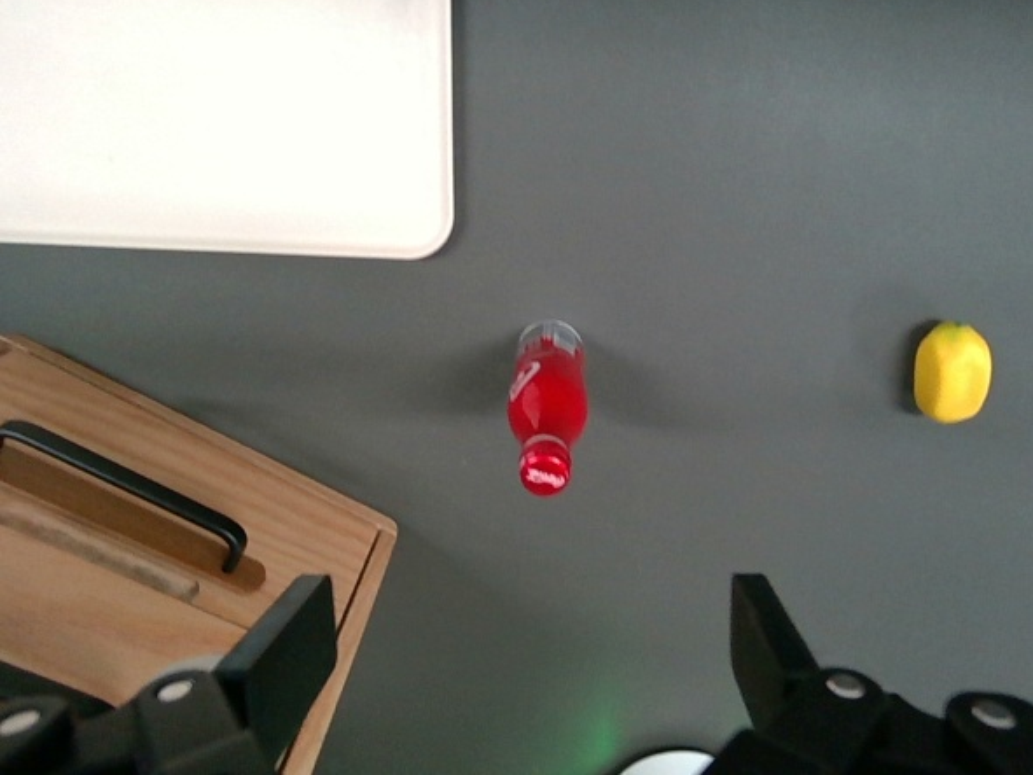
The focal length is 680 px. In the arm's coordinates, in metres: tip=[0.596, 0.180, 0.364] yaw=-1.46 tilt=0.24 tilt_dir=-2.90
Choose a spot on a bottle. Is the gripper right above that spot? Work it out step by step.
Bottle: at (549, 390)
Where the gripper would land: (538, 249)
Error right in the picture ≈ 0.005 m
Error up in the picture ≈ -0.065 m
Picture right, in the arm's axes = (cos(yaw), sin(yaw)) = (cos(-1.46), sin(-1.46)) = (0.111, -0.994)
Picture up, in the arm's axes = (-sin(yaw), cos(yaw)) = (0.994, 0.111)
Move = error right * picture right + error up * picture up = 0.005 * (0.111, -0.994) + (-0.065) * (0.994, 0.111) = (-0.064, -0.012) m
Target = tip + move = (0.596, 0.180) + (-0.064, -0.012) = (0.532, 0.168) m
Length of the move = sqrt((-0.064)^2 + (-0.012)^2) = 0.065 m
Lined up (within 0.02 m)? 0.065 >= 0.02, so no
